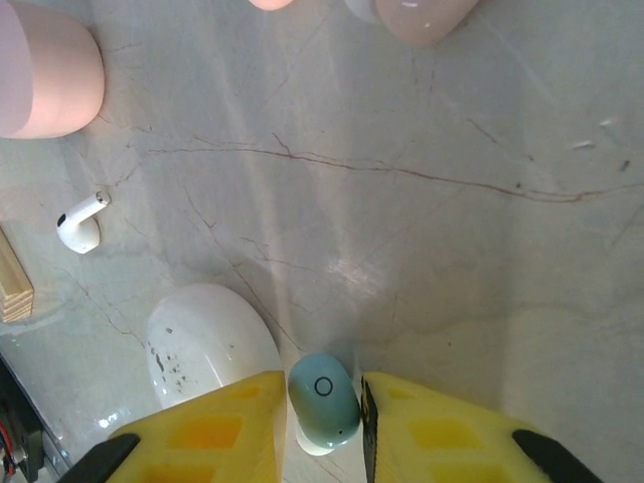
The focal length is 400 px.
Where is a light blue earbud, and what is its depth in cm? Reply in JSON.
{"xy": [323, 405], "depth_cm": 8.8}
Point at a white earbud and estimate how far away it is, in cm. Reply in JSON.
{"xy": [81, 223], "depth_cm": 16.0}
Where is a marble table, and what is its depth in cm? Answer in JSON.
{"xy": [453, 231], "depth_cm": 7.5}
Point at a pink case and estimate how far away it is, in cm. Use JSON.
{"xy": [45, 70], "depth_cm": 12.2}
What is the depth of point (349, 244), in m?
0.09
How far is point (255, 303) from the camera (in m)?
0.12
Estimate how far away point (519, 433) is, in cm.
6.2
